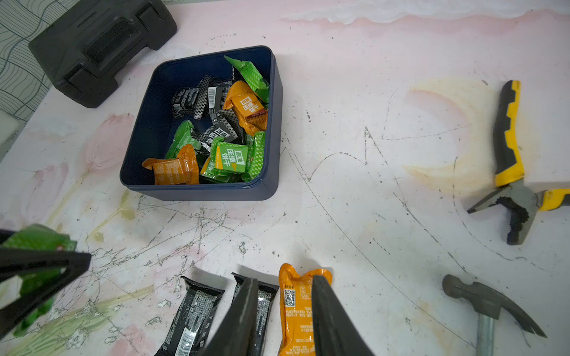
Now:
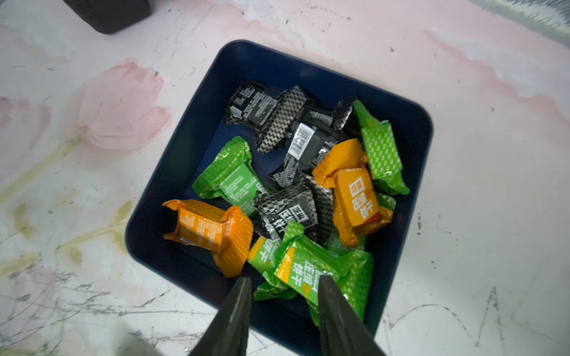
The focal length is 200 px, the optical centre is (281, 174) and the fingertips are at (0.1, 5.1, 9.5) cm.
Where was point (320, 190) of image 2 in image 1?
[227, 112]
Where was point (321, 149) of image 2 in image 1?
[223, 94]
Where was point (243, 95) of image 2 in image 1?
[179, 96]
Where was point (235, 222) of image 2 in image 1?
[188, 158]
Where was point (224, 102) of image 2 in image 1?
[169, 105]
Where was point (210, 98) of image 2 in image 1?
[160, 107]
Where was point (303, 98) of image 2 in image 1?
[210, 78]
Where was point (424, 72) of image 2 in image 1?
[286, 38]
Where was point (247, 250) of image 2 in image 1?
[198, 169]
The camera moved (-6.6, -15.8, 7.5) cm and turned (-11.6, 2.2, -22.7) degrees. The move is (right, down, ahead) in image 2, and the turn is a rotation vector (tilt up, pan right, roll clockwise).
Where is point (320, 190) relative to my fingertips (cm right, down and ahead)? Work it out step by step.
Same point in image 1: (227, 112)
Lens distortion: small
Corrected for the turn = (227, 112) rotated by (11.6, -2.2, 22.7) degrees = (253, 44)
Shift in y = 44 - 190 = -146 px
Pixels from centre = 44 - 174 = -130 px
Depth = (focal length * move down - pixels from centre * move ahead) / shift = (200 * (-15.8) - (-130) * 7.5) / (-146) = (-3160 - (-975)) / (-146) = -2185 / (-146) = 15.0 cm
Right of the camera = (x - centre x) * depth / focal length = (320 - 281) * 15.0 / 200 = 2.9 cm
Down from the camera = (y - centre y) * depth / focal length = (190 - 174) * 15.0 / 200 = 1.2 cm
From the fingertips = (right, down, depth) - fingertips = (2.9, 1.2, 15.0) - (0.1, 5.1, 9.5) = (2.8, -3.9, 5.5) cm
Between the fingers? no
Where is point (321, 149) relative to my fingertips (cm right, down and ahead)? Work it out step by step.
Same point in image 1: (223, 94)
Lens distortion: small
Corrected for the turn = (223, 94) rotated by (11.6, -2.2, 22.7) degrees = (256, 21)
Shift in y = 21 - 149 = -128 px
Pixels from centre = 21 - 174 = -153 px
Depth = (focal length * move down - pixels from centre * move ahead) / shift = (200 * (-15.8) - (-153) * 7.5) / (-128) = (-3160 - (-1147.5)) / (-128) = -2012.5 / (-128) = 15.7 cm
Right of the camera = (x - centre x) * depth / focal length = (321 - 281) * 15.7 / 200 = 3.1 cm
Down from the camera = (y - centre y) * depth / focal length = (149 - 174) * 15.7 / 200 = -2.0 cm
From the fingertips = (right, down, depth) - fingertips = (3.1, -2.0, 15.7) - (0.1, 5.1, 9.5) = (3.0, -7.1, 6.2) cm
Between the fingers? no
